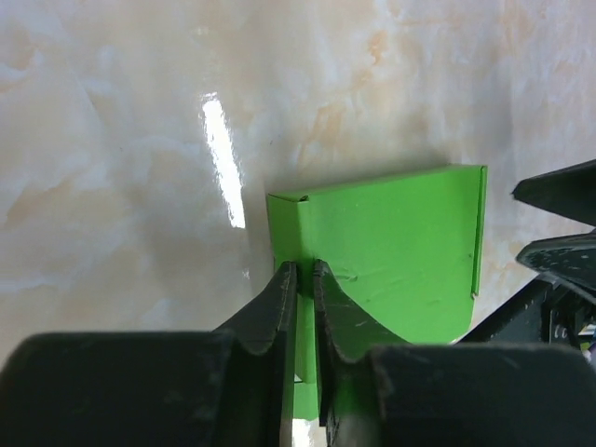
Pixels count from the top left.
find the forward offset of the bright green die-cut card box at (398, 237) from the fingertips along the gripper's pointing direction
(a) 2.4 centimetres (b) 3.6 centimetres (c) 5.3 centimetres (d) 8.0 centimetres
(a) 2.4 centimetres
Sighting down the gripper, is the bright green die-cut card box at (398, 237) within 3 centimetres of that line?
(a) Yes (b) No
(b) No
